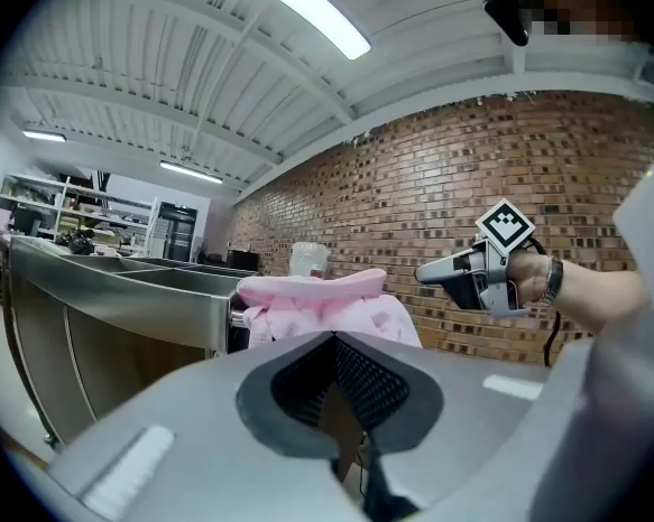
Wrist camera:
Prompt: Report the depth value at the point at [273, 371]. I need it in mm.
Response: roughly 64 mm

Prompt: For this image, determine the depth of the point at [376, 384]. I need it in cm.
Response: roughly 6.9 cm

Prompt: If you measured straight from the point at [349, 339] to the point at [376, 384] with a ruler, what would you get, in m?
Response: roughly 0.030 m

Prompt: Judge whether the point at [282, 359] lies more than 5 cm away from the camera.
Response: yes

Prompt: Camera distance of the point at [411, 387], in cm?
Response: roughly 5.1 cm

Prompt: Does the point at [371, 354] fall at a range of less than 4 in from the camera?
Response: yes

